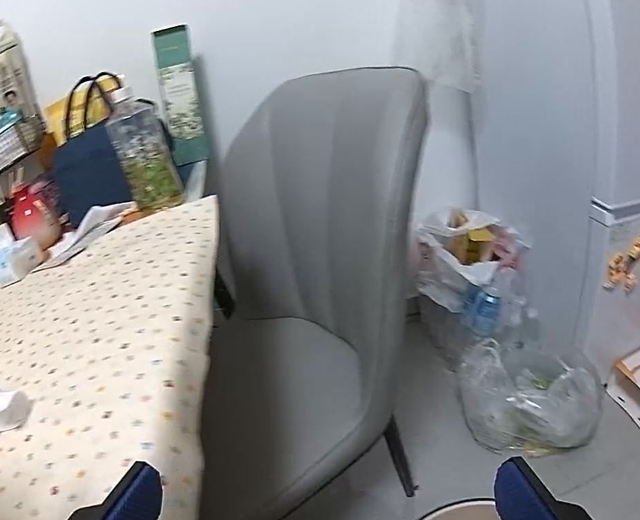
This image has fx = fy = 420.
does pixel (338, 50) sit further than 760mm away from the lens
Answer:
Yes
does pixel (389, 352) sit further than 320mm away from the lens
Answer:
Yes
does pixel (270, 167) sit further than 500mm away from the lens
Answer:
Yes
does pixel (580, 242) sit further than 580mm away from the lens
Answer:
Yes
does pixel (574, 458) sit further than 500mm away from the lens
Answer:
Yes
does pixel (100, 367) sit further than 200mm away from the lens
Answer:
Yes
